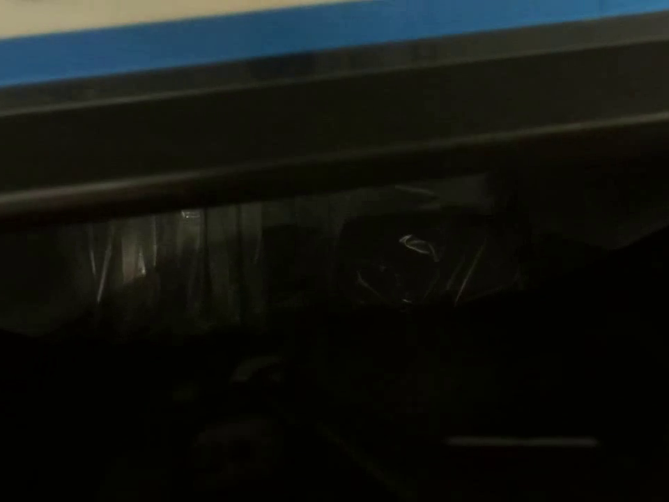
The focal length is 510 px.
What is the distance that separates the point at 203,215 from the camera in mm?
476

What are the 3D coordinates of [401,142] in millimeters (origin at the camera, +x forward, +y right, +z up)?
(107, 14, 23)

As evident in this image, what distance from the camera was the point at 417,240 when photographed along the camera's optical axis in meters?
0.48

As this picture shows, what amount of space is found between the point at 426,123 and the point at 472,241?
0.40 metres

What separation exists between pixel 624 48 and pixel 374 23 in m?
0.06

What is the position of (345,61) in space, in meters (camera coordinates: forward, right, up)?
(0.110, 0.003, 0.041)

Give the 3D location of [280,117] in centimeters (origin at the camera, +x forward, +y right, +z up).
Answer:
(10.8, -1.1, 2.8)

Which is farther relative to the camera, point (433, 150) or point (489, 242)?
point (489, 242)

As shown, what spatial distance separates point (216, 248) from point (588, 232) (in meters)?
0.32

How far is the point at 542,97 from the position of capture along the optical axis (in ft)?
0.35

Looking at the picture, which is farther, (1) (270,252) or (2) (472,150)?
(1) (270,252)

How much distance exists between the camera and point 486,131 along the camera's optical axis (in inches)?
4.22

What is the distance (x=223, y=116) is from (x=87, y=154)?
0.093ft

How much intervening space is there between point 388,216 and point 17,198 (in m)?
0.40

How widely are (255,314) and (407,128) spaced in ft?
1.29

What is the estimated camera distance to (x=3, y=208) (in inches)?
4.24

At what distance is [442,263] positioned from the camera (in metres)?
0.48

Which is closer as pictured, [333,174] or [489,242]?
[333,174]

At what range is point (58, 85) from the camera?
11.0 cm

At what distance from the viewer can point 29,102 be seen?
0.11 meters

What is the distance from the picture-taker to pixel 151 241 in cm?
42.9
